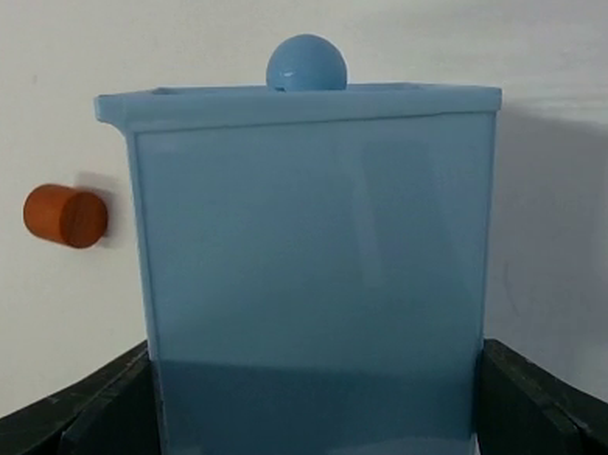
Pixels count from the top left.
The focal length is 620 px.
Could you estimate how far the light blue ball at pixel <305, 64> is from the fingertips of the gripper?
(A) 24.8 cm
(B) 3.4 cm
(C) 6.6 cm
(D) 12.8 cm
(C) 6.6 cm
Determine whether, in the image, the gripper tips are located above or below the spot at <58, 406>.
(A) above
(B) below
(A) above
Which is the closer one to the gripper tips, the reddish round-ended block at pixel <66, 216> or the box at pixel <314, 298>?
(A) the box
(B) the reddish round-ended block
(A) the box
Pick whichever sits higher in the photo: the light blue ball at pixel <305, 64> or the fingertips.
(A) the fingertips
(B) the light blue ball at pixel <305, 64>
(B) the light blue ball at pixel <305, 64>
